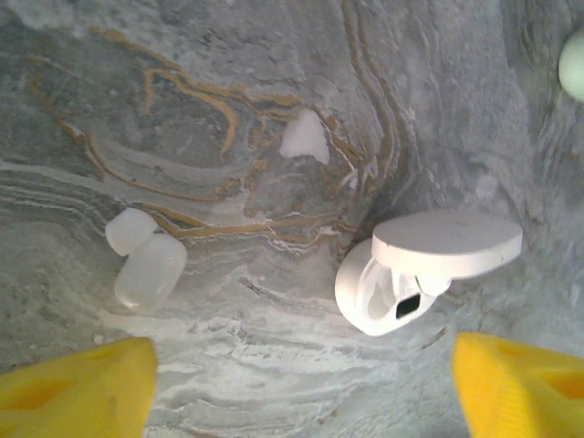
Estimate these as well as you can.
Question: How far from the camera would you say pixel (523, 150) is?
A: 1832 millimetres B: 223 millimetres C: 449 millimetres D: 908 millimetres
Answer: B: 223 millimetres

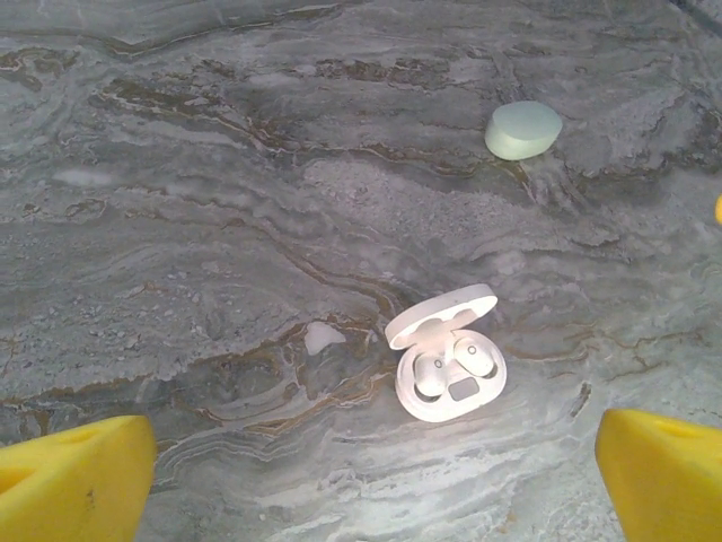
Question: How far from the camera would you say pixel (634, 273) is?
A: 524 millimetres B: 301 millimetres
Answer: B: 301 millimetres

